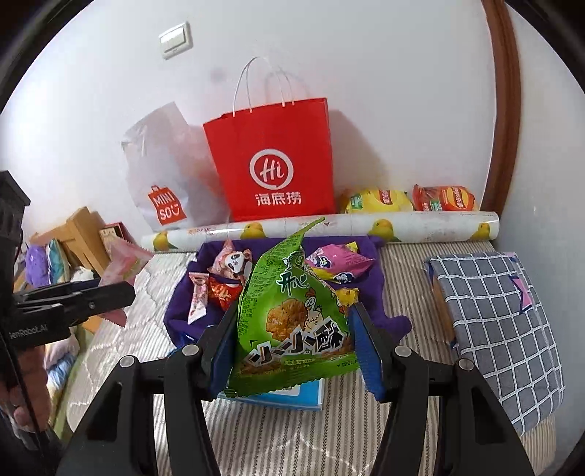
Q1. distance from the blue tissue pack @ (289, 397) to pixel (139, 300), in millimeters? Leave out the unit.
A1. 401

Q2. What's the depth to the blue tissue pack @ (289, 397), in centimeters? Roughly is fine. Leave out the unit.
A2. 20

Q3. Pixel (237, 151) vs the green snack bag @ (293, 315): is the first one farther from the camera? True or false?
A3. true

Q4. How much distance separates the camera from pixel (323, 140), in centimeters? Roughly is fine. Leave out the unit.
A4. 36

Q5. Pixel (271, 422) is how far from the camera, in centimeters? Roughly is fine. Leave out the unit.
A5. 22

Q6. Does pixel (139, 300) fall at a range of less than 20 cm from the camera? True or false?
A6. false

